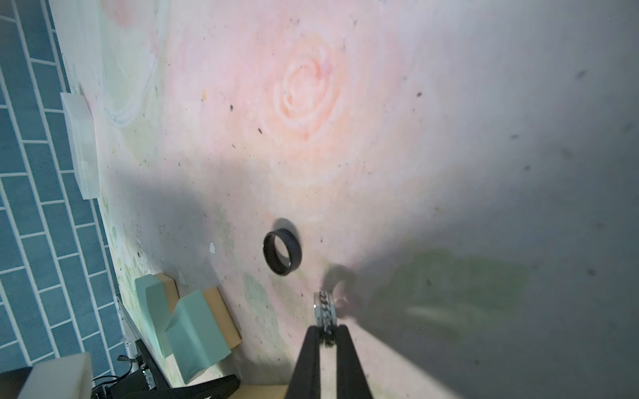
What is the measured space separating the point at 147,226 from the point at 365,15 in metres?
0.343

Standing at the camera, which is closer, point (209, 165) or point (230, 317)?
point (209, 165)

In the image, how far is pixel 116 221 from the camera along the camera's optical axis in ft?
1.409

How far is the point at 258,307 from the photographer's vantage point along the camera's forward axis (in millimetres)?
157

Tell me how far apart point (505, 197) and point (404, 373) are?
0.248ft

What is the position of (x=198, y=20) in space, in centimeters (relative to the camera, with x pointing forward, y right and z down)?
(14.0, -7.7, -10.9)

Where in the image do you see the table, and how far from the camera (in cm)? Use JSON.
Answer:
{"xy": [380, 104], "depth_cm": 8.0}

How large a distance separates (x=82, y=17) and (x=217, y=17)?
13.81 inches

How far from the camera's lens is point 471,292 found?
7.2 cm

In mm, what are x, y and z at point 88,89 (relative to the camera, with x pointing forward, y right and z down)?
(365, -380, -178)

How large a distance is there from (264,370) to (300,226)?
0.121m

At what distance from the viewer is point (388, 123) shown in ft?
0.260

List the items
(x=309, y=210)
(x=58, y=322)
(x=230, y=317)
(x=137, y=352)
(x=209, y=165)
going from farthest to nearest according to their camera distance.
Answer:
(x=58, y=322) → (x=137, y=352) → (x=230, y=317) → (x=209, y=165) → (x=309, y=210)

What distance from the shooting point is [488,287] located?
0.069 m

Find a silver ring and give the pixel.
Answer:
(324, 309)

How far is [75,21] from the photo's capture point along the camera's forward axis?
13.30 inches

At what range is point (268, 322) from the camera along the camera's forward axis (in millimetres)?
152

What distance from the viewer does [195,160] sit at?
17.7cm

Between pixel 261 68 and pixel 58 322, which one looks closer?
pixel 261 68
